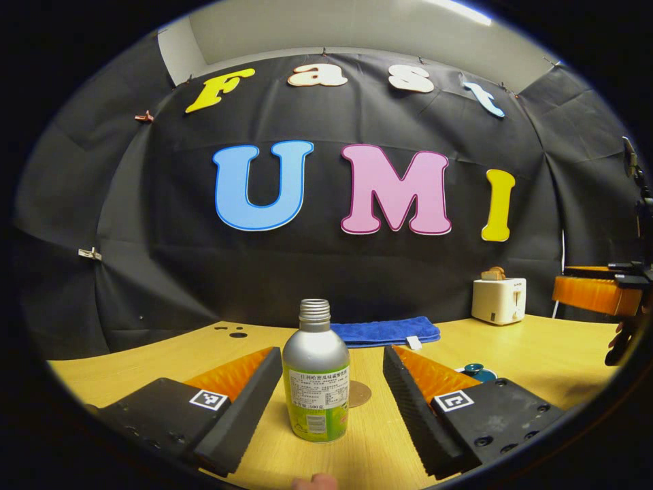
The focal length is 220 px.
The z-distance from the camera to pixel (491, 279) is 19 inches.
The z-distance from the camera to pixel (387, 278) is 21 inches.
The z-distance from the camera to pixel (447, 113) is 21 inches.
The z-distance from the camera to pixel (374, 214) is 21 inches.
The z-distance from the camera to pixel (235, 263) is 21 inches.
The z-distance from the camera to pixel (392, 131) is 20 inches.
